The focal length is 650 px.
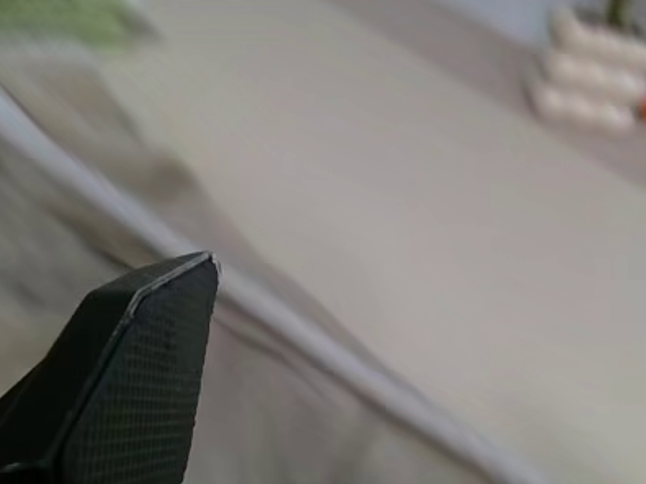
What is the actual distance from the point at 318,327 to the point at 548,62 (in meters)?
0.37

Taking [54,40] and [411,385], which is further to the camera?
[54,40]

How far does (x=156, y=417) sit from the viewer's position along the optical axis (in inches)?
3.10

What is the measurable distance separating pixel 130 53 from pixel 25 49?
0.07 metres

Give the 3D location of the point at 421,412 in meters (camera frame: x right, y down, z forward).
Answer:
(0.033, 0.057, 0.215)

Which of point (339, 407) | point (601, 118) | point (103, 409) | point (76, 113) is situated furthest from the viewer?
point (601, 118)

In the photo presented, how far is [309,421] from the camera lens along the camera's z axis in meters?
0.21

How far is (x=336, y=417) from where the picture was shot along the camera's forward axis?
0.687ft

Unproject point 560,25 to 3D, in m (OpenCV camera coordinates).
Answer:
(0.190, -0.174, 0.502)

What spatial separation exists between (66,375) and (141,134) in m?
0.31

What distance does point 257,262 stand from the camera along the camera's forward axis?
275 millimetres

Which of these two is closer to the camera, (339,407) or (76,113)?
(339,407)

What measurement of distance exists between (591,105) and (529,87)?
5.4 cm

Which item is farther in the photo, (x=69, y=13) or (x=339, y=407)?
(x=69, y=13)

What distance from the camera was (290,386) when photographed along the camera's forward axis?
0.22 metres

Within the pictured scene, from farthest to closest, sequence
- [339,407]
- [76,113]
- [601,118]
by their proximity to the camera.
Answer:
[601,118], [76,113], [339,407]

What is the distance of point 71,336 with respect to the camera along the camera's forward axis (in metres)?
0.07

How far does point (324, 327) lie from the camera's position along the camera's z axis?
0.805ft

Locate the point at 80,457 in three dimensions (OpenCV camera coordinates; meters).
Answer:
(-0.022, 0.020, 0.062)

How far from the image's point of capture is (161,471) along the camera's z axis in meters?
0.08

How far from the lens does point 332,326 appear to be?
0.813 feet

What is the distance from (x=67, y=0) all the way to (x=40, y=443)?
0.42 m
